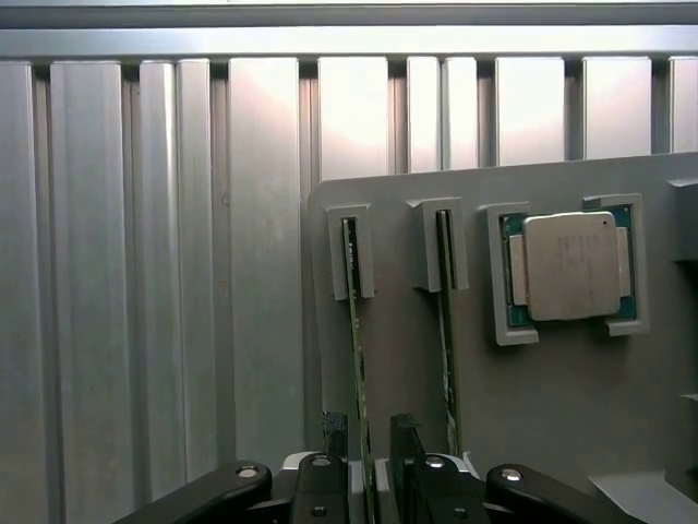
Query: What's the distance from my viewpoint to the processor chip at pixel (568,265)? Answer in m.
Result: 0.173 m
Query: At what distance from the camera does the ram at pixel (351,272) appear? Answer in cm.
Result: 16.3 cm
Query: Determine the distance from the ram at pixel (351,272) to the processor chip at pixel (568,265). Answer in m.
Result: 0.088 m
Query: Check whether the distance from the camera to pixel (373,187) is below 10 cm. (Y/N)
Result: N
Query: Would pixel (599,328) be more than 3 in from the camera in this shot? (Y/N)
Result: Y
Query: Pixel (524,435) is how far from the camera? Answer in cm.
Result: 18.9 cm
